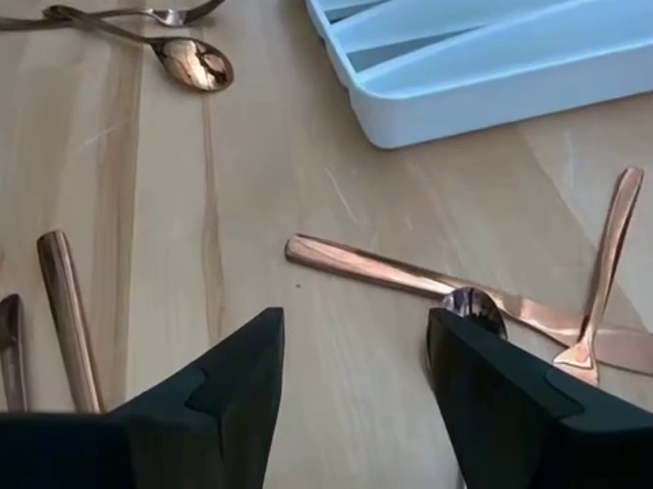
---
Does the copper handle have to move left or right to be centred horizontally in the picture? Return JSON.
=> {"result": "right"}
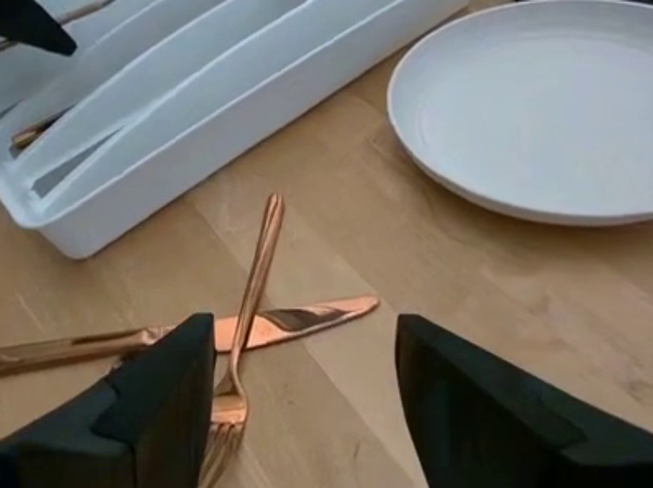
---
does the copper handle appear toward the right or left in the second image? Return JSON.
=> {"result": "left"}
